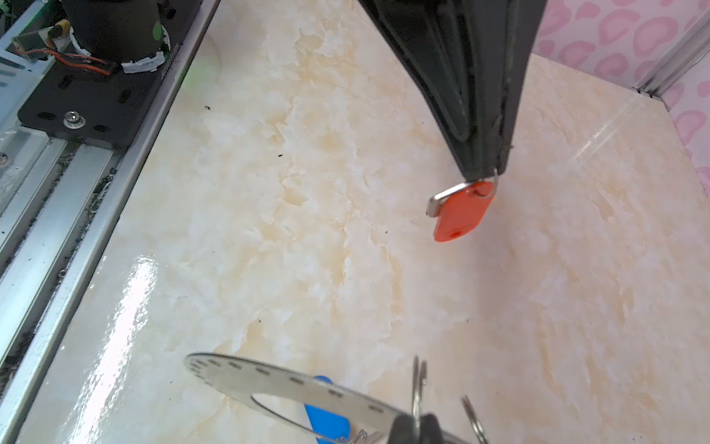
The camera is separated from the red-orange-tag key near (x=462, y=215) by one hundred thirty-five millimetres.
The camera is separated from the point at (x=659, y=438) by two hundred ninety-nine millimetres.
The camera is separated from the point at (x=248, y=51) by four hundred fifteen millimetres.
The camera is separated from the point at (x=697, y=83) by five hundred sixty-five millimetres.
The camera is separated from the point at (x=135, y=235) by three hundred millimetres.
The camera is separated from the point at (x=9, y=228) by two hundred eighty-seven millimetres.
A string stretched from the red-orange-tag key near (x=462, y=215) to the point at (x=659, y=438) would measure three hundred forty-two millimetres.
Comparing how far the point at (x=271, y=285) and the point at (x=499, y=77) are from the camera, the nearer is the point at (x=499, y=77).
